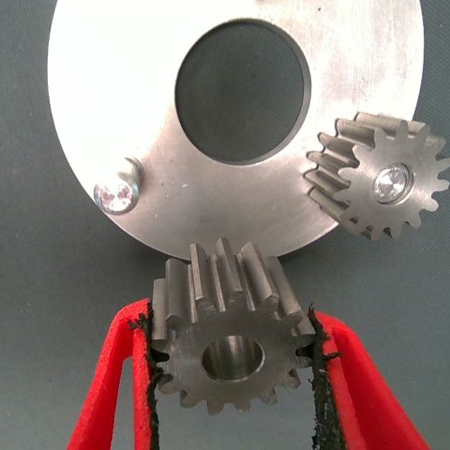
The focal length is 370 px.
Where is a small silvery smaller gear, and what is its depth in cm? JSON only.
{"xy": [232, 327], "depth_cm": 8.4}
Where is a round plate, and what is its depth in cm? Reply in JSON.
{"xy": [117, 52], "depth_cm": 12.6}
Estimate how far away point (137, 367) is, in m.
0.076
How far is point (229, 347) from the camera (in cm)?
9.6
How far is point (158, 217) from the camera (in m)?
0.151
